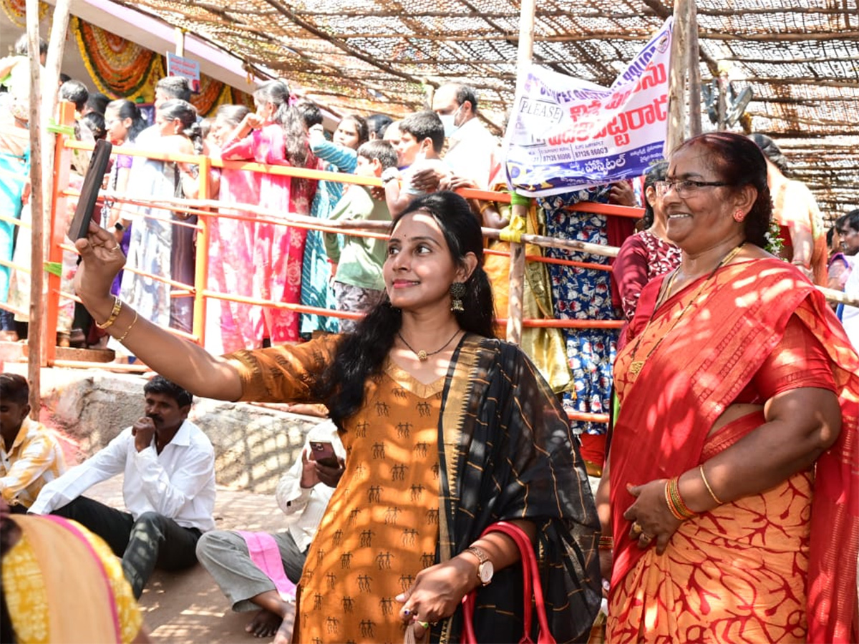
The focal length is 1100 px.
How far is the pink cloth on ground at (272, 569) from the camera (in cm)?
475.8
